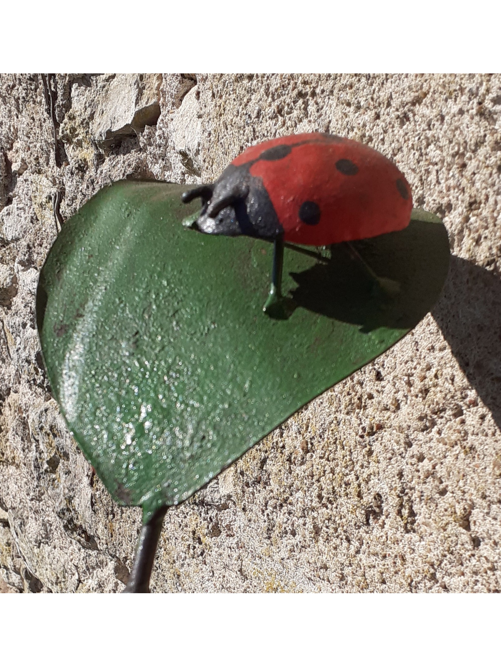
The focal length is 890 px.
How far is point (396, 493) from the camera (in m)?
0.354
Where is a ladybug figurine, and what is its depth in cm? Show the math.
Pixel: (304, 196)
Opposite edges: (184, 202), (407, 186)
Apparent span = sqrt((407 - 184)**2 + (202 - 186)**2) = 224 px
Real span ~ 6.0 cm
Distance from the camera = focal length * real span / apparent span = 890 * 6.0 / 224 = 23.8 cm
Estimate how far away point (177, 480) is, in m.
0.228
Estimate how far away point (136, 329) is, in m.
0.253
